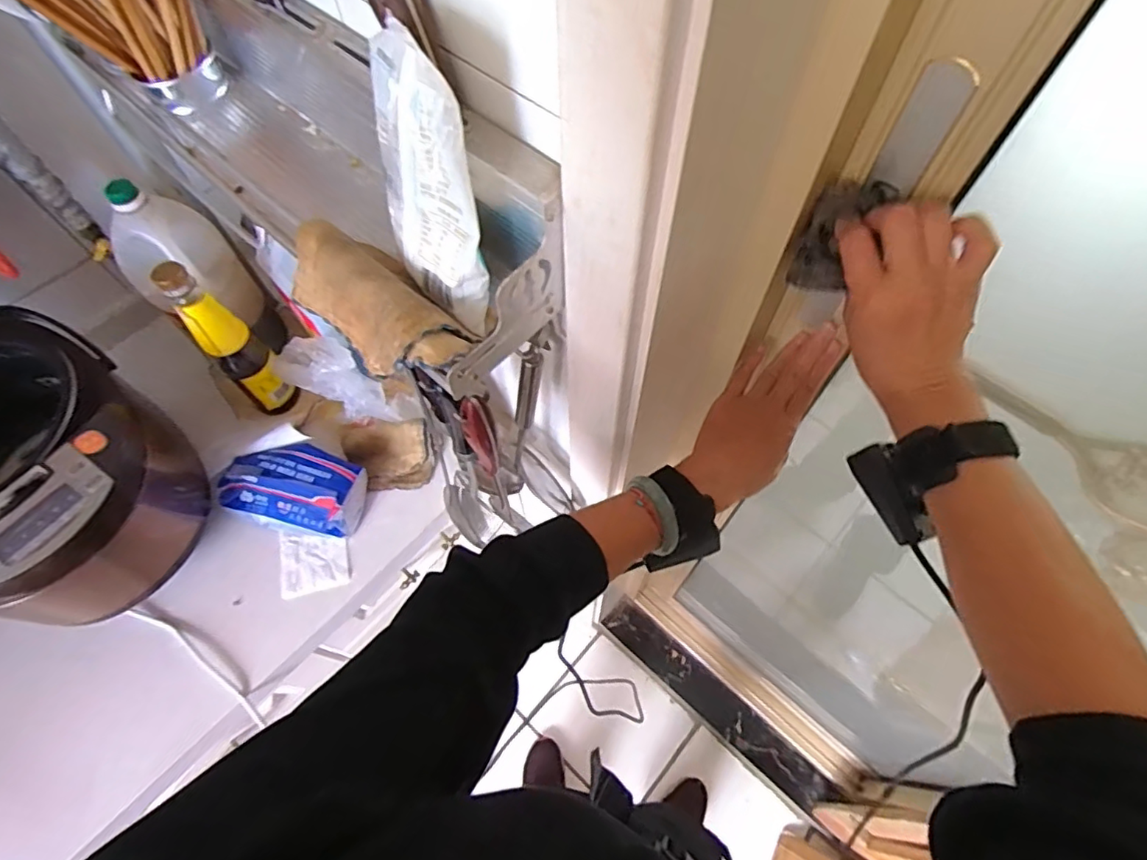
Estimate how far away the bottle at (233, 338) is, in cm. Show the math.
Opposite edges: (156, 266), (293, 406)
Real span ≈ 24.8 cm
Span in pixels = √((293 - 156)² + (406 - 266)²) = 196 px
Focal length ≈ 570 px
Depth = focal length · real span / span in pixels = 570 · 24.8 / 196 = 72.1 cm
